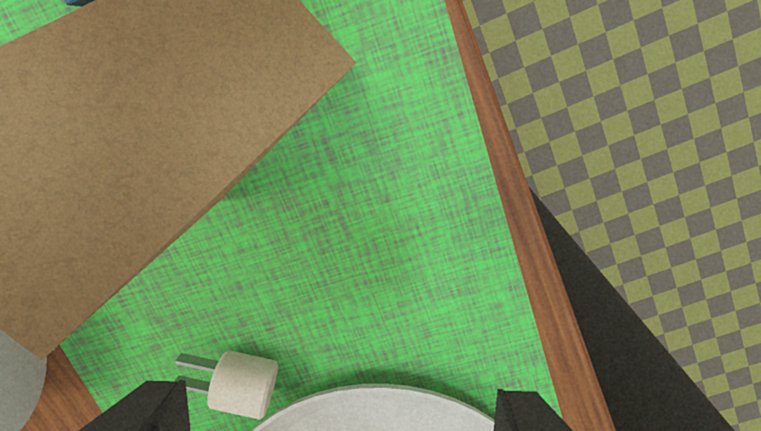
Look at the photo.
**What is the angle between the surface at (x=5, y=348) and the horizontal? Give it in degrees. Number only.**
90

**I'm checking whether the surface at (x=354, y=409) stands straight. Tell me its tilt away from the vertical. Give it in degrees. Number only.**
90

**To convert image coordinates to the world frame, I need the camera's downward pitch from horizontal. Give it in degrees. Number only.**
70

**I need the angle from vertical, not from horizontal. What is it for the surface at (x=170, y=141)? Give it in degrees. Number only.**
36

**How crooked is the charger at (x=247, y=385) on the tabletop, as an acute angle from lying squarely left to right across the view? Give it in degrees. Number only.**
13

